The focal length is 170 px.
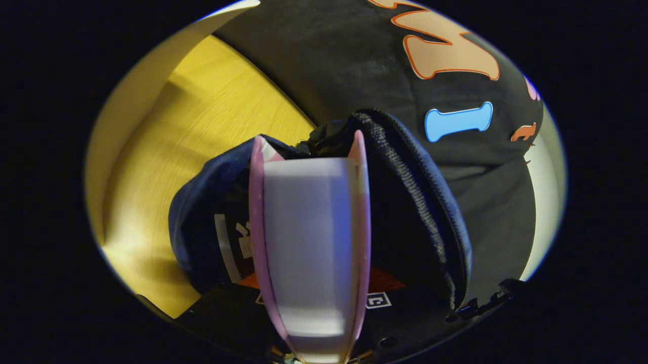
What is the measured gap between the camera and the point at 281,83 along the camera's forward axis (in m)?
0.316

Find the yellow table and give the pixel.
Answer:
[202,126]

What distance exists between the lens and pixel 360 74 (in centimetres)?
26.0

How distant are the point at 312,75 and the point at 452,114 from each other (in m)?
0.347

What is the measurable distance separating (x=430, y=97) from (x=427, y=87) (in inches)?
1.09

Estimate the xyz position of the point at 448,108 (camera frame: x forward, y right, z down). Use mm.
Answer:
(259, 296, -208)

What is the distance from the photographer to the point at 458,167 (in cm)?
34.3

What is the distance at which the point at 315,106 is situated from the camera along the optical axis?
1.222ft

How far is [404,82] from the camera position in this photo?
0.826 feet

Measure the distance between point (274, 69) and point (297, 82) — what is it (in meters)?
0.072

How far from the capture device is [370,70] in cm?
24.5

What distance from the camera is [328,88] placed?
30.9 cm

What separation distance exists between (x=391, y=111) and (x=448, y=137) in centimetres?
17.0

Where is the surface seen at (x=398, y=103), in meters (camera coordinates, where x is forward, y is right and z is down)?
(0.296, 0.168, -0.210)

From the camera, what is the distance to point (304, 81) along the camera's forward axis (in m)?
0.299

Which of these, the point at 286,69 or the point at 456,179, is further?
the point at 456,179
